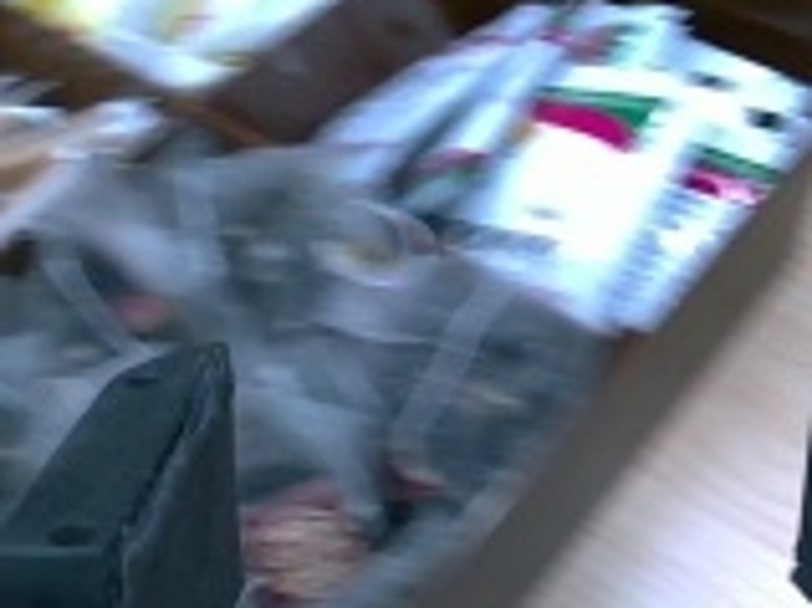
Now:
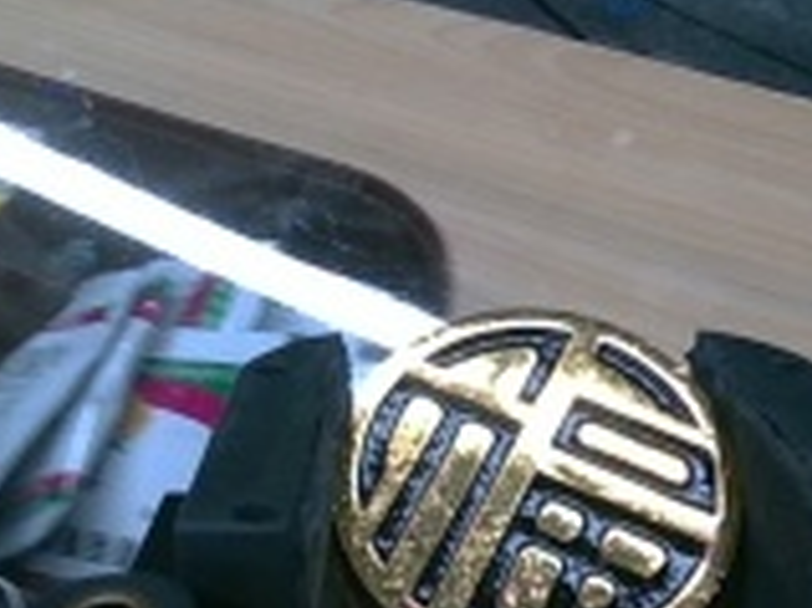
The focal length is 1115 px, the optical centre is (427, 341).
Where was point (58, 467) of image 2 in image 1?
[460, 146]
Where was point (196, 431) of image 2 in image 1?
[589, 151]
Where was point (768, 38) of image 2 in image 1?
out of view
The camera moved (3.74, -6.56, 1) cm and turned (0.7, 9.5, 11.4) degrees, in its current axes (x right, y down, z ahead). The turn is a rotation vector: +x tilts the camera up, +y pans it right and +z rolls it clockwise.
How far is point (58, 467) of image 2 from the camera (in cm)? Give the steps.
Same point in image 1: (460, 146)
Lens distortion: small
Without the rotation = (460, 146) rotated by (-0.7, -9.5, -11.4) degrees = (237, 174)
Shift in y = 174 - 467 = -293 px
Pixels from centre = 174 - 341 = -167 px
Depth = (focal length * move down - pixels from centre * move ahead) / shift = (1115 * (-6.56) - (-167) * 1) / (-293) = (-7314.4 - (-167)) / (-293) = -7147.4 / (-293) = 24.4 cm
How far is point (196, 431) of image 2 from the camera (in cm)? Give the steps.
Same point in image 1: (589, 151)
Lens distortion: small
Without the rotation = (589, 151) rotated by (-0.7, -9.5, -11.4) degrees = (365, 157)
Shift in y = 157 - 431 = -274 px
Pixels from centre = 157 - 341 = -184 px
Depth = (focal length * move down - pixels from centre * move ahead) / shift = (1115 * (-6.56) - (-184) * 1) / (-274) = (-7314.4 - (-184)) / (-274) = -7130.4 / (-274) = 26.0 cm
